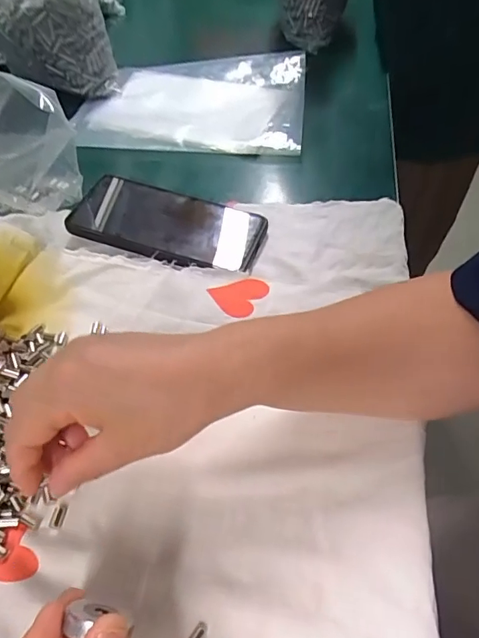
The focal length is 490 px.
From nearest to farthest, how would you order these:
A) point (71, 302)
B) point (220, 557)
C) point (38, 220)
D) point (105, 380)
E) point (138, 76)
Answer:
point (105, 380) → point (220, 557) → point (71, 302) → point (38, 220) → point (138, 76)

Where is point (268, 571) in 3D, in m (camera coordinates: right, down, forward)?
(0.016, 0.137, 0.253)

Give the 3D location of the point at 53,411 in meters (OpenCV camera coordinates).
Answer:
(-0.086, 0.044, 0.227)

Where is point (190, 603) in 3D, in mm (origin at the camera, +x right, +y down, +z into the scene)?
(-26, 148, 242)

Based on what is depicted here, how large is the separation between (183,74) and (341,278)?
38.3cm

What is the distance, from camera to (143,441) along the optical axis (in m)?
0.237

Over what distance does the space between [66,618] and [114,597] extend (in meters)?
0.058

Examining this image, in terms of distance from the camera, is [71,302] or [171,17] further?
[171,17]

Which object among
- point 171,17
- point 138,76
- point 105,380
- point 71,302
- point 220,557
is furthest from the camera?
point 171,17

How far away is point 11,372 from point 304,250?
0.247 metres

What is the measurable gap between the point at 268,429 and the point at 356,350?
0.083 meters

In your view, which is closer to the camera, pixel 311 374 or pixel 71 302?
pixel 311 374

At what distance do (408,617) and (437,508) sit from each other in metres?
0.225

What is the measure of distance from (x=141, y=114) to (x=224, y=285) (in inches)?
11.73

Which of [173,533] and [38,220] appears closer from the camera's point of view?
[173,533]

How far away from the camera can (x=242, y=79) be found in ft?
2.042

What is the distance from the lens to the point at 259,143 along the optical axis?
527 mm

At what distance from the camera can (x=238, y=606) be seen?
242 millimetres

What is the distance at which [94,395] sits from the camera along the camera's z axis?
0.227 m

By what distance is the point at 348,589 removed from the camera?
0.248m

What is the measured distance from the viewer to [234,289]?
389mm

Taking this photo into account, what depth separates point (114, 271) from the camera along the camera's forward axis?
1.323 ft

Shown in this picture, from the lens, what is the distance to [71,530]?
270 mm
